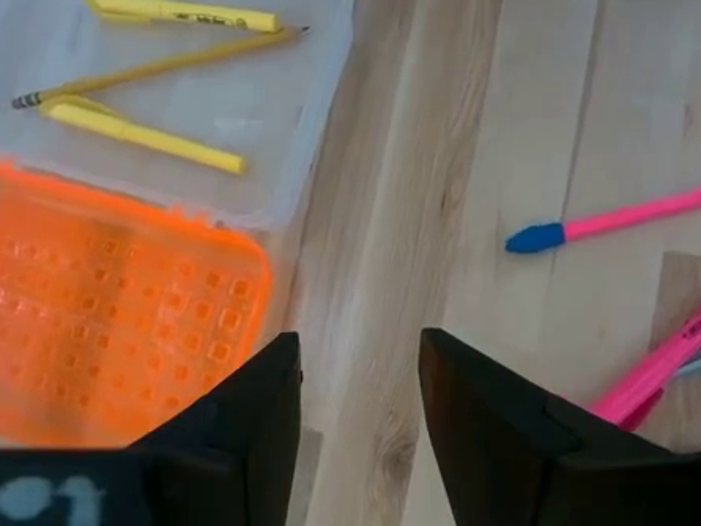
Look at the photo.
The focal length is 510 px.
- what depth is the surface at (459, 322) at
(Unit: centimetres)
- About 24.2 cm
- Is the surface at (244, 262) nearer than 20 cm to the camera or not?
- No
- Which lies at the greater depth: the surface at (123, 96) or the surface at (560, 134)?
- The surface at (123, 96)
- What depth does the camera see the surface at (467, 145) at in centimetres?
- About 25.5 cm
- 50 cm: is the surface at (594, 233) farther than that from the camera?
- No
